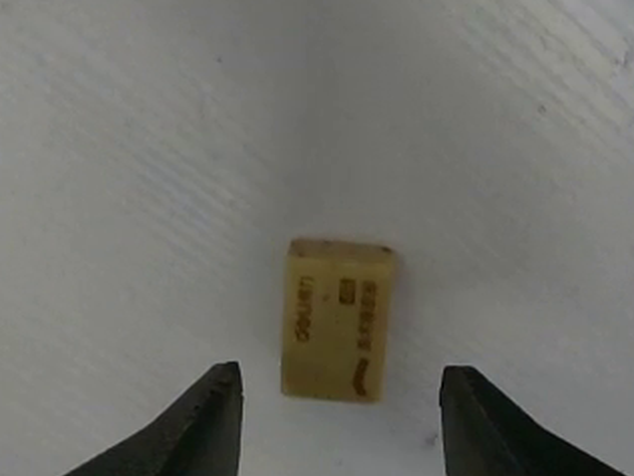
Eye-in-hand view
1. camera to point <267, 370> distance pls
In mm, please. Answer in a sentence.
The range from the camera to point <267, 370> is 179 mm.
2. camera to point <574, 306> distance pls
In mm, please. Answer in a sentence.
The range from the camera to point <574, 306> is 168 mm.
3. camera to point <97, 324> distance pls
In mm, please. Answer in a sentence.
The range from the camera to point <97, 324> is 179 mm.
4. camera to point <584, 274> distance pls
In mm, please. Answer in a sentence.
The range from the camera to point <584, 274> is 165 mm.
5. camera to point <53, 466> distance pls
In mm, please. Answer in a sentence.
The range from the camera to point <53, 466> is 193 mm.
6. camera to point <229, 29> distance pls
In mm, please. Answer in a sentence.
The range from the camera to point <229, 29> is 155 mm.
